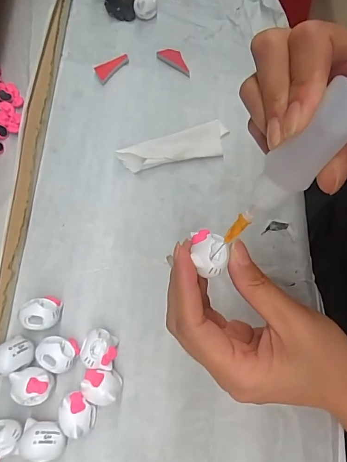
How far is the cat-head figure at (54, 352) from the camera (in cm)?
24.5
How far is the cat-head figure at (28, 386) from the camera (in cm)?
23.6
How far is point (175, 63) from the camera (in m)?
0.342
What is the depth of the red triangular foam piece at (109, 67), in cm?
33.7
